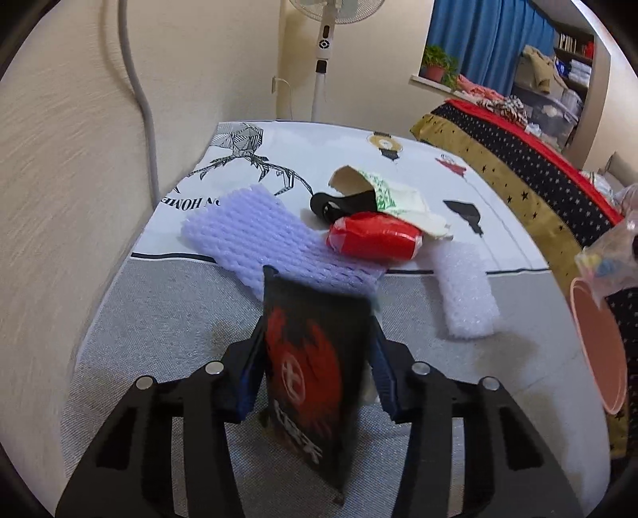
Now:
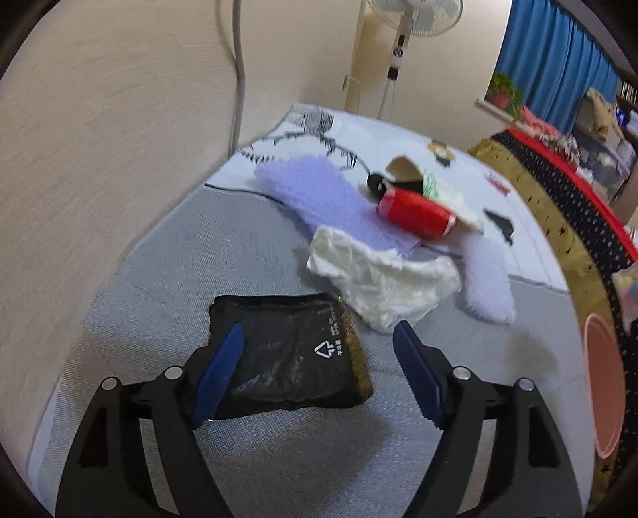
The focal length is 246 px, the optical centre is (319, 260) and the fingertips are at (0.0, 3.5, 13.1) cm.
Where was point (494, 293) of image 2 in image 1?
[476, 307]
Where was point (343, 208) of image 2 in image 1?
[289, 251]
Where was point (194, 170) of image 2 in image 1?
[116, 242]
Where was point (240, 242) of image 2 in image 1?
[181, 326]
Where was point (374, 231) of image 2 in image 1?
[329, 271]
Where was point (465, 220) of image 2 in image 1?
[433, 233]
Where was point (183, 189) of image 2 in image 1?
[108, 266]
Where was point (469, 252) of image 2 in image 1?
[442, 267]
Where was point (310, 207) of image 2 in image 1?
[248, 264]
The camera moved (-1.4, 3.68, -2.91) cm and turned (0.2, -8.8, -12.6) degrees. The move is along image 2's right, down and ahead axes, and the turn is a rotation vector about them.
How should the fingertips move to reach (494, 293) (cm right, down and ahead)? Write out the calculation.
Same point in image 1: (476, 307)
Lens distortion: too large to triangulate
Estimated depth ≈ 16.6 cm
Right of the camera ≈ 14.5 cm
Down from the camera ≈ 2.8 cm
From the fingertips = (right, down, depth) - fingertips = (14.5, 2.8, 16.6) - (0.0, 3.5, 13.1) = (14.5, -0.7, 3.5) cm
Between the fingers? no
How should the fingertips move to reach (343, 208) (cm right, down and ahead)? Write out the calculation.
Same point in image 1: (289, 251)
Lens distortion: small
Corrected for the turn = (289, 251) rotated by (-0.2, 8.8, 12.6) degrees = (329, 250)
Parallax in y = 250 - 208 = 42 px
Pixels from centre = 250 - 260 = -10 px
Depth = (focal length · move down - pixels from centre · move ahead) / parallax = (246 · 3.68 - (-10) · (-2.91)) / 42 = (905.28 - 29.1) / 42 = 876.18 / 42 = 20.9 cm
Right of the camera = (x - centre x) · depth / focal length = (343 - 319) · 20.9 / 246 = 2.0 cm
Down from the camera = (y - centre y) · depth / focal length = (208 - 260) · 20.9 / 246 = -4.4 cm
From the fingertips = (right, down, depth) - fingertips = (2.0, -4.4, 20.9) - (0.0, 3.5, 13.1) = (2.0, -7.9, 7.8) cm
Between the fingers? no
